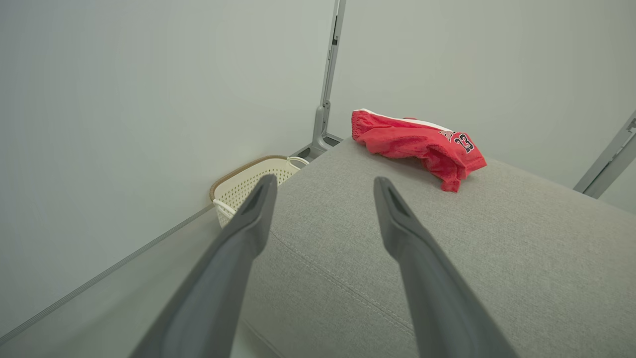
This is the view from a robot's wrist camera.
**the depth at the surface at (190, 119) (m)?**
0.539 m

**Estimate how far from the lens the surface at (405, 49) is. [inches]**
34.2 in

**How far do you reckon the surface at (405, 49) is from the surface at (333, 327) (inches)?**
35.7 in

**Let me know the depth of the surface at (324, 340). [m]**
0.297 m

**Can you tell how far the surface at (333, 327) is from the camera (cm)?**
28.8 cm

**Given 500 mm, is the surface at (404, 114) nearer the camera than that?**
no

